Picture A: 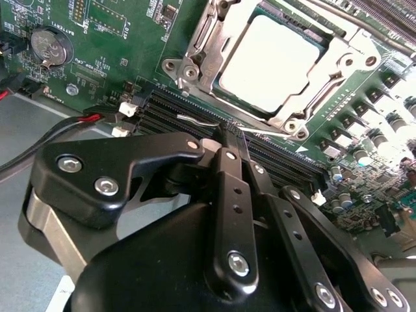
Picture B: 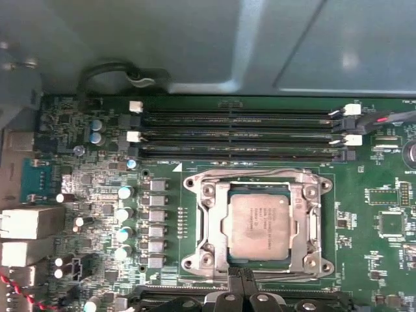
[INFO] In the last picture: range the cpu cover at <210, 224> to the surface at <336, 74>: 123mm
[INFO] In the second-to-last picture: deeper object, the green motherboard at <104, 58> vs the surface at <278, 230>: the green motherboard at <104, 58>
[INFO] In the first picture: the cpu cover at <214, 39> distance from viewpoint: 131mm
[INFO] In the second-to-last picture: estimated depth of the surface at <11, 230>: 119mm
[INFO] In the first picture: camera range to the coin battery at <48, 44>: 144mm
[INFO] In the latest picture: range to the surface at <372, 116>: 162mm
